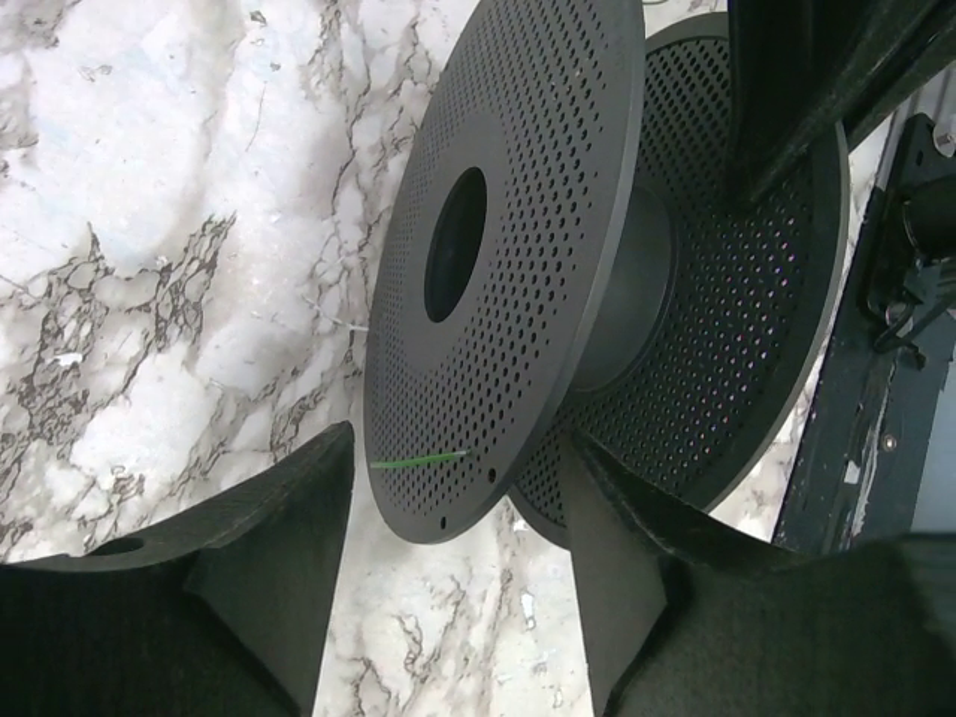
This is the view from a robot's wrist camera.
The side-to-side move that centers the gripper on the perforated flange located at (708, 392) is 70 mm right.
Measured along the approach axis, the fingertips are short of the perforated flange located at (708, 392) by 18 mm.
